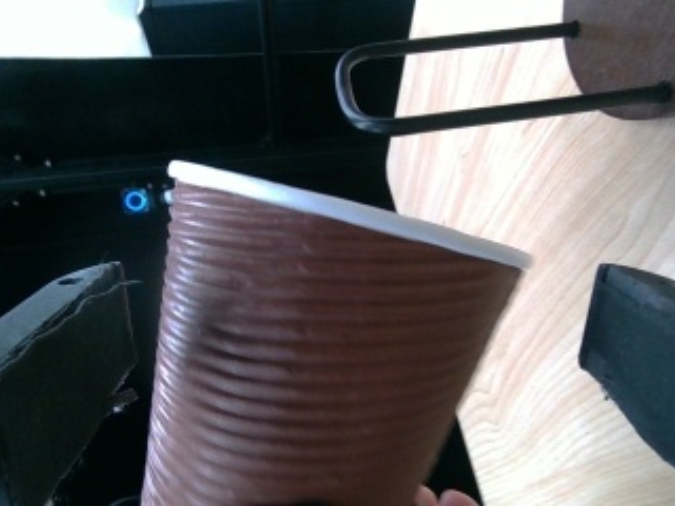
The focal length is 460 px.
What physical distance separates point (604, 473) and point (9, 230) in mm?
1511

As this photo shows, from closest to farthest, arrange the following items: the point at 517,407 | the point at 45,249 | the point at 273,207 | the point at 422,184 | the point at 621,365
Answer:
the point at 273,207, the point at 621,365, the point at 517,407, the point at 422,184, the point at 45,249

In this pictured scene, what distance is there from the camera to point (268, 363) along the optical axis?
0.07 metres

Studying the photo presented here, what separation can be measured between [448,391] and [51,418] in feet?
0.23

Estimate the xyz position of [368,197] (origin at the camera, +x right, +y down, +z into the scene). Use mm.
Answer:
(97, -181, 1490)

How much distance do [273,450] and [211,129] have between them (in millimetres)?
1384

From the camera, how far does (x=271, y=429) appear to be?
0.233ft

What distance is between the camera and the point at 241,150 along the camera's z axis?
54.68 inches

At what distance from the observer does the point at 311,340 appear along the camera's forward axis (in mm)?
68

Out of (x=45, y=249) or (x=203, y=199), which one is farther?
(x=45, y=249)

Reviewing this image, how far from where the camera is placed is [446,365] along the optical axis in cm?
7.7

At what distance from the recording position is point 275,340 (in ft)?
0.23

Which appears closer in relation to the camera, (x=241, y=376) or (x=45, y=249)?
(x=241, y=376)

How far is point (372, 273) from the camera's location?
67 millimetres

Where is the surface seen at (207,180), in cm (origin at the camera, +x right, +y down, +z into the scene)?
(-2.0, -1.1, 7.1)

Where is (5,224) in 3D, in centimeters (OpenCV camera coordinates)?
(-97.0, -8.3, 128.8)

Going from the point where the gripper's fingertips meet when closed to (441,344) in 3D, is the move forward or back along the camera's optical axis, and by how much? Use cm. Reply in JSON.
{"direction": "back", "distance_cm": 3.9}

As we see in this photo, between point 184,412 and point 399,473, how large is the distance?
0.127 ft

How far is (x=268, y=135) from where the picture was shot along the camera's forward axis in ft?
4.57

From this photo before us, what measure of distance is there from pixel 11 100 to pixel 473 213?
1.33 metres

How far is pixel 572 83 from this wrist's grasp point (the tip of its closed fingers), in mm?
204

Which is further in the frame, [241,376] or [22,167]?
[22,167]

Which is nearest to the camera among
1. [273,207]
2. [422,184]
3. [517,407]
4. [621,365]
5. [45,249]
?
[273,207]

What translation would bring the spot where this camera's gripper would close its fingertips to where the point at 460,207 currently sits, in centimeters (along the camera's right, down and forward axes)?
(10.5, -4.7, 29.8)

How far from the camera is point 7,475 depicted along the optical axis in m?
0.07

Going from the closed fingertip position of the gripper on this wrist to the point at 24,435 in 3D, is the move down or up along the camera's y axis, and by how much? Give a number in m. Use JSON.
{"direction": "down", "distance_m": 0.024}

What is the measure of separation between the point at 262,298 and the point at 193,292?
0.01 meters
